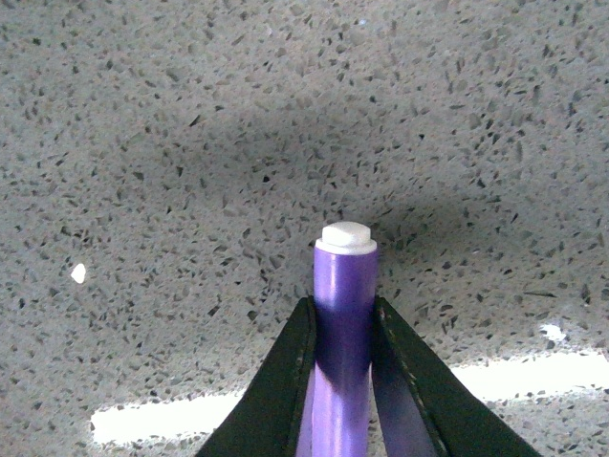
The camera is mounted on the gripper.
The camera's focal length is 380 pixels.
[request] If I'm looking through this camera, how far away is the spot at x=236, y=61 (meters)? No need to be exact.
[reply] The spot at x=236, y=61 sits about 0.10 m away.
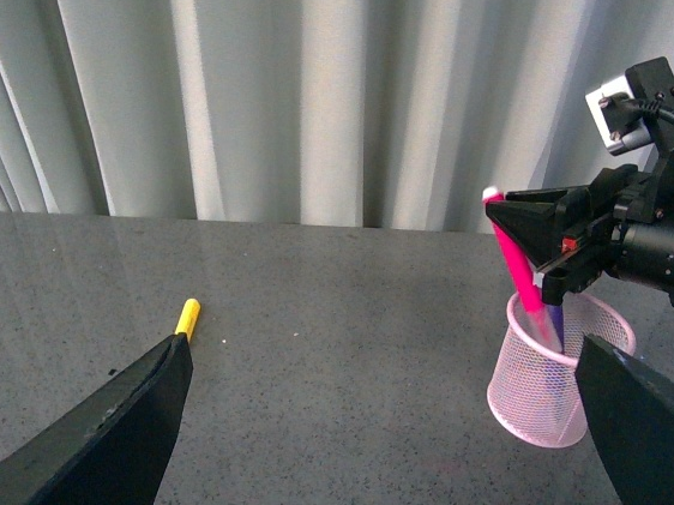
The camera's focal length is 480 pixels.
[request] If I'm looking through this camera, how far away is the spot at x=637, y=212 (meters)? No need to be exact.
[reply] The spot at x=637, y=212 sits about 0.26 m away.
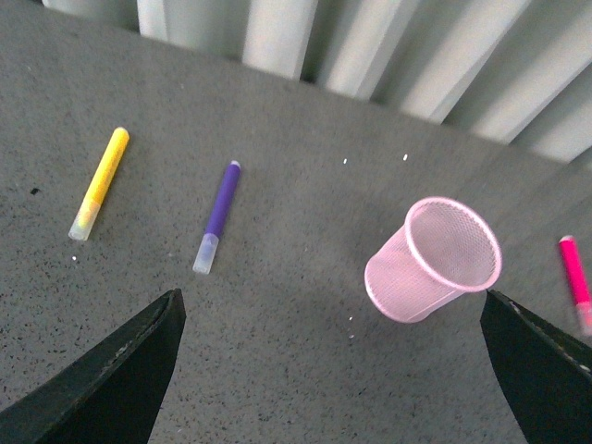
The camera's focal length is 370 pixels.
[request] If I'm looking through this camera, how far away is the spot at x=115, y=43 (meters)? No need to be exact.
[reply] The spot at x=115, y=43 sits about 0.48 m away.
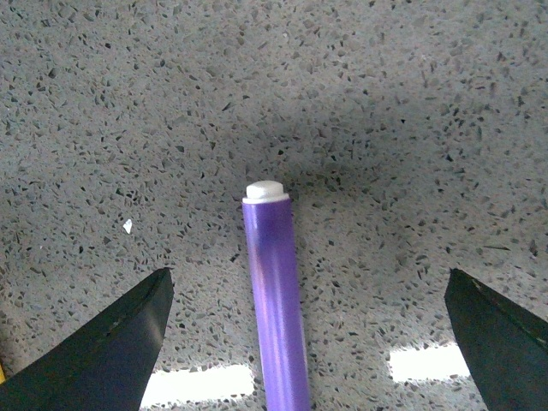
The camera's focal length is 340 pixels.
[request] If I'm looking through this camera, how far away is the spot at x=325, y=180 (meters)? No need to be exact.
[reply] The spot at x=325, y=180 sits about 0.12 m away.
